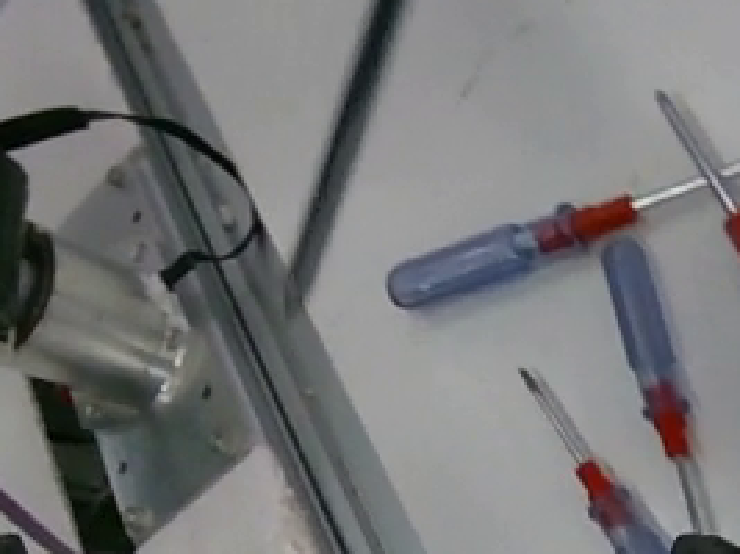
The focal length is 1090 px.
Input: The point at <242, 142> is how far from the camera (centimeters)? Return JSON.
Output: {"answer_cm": 55.3}
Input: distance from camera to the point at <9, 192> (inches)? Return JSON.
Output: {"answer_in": 17.1}
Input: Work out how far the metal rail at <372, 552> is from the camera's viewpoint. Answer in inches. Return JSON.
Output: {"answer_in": 16.8}
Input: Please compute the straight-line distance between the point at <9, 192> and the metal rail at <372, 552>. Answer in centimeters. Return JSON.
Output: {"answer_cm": 20.2}
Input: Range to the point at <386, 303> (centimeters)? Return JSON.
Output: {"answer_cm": 46.5}
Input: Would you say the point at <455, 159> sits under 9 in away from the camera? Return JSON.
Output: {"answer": false}
